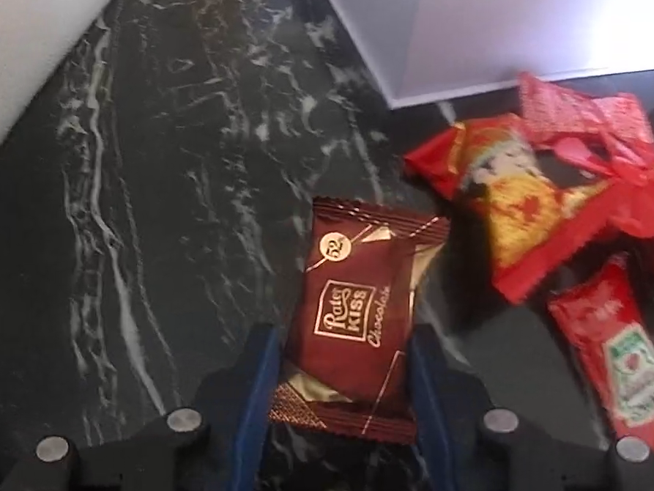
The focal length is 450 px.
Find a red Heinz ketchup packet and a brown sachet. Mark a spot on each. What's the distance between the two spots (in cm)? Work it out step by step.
Red Heinz ketchup packet: pixel (597, 312), depth ≈ 13.1 cm
Brown sachet: pixel (368, 259), depth ≈ 12.6 cm
Offset across the image ≈ 8.0 cm
Depth offset = 13.1 - 12.6 = 0.5 cm
Total distance = √(offset across the image² + depth offset²) = √(8.0² + 0.5²) = 8.0 cm
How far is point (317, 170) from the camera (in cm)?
16.0
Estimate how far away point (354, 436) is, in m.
0.11
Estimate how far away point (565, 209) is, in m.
0.12
